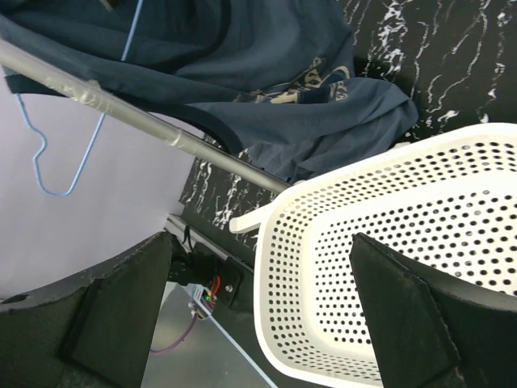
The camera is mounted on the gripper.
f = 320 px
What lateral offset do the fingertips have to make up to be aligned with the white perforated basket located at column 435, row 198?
About 8.3in right.
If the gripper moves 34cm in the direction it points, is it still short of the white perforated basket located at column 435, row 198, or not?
No.
